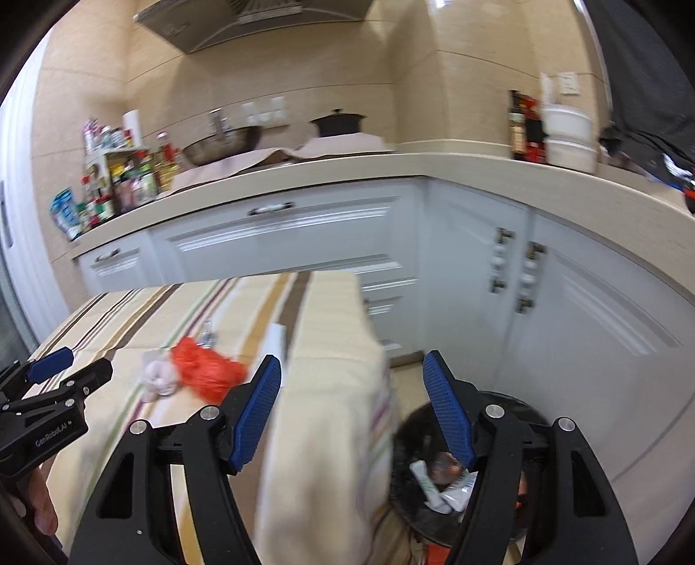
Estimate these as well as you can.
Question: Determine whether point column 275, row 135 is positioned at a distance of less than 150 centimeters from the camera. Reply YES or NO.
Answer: YES

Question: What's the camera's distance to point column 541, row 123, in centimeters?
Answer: approximately 53.6 centimeters

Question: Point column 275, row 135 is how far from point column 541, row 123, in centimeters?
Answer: approximately 104.6 centimeters

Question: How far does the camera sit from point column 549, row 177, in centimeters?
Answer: approximately 23.4 centimeters

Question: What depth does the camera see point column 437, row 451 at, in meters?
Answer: approximately 0.383 meters

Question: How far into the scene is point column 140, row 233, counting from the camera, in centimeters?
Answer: approximately 58.6 centimeters

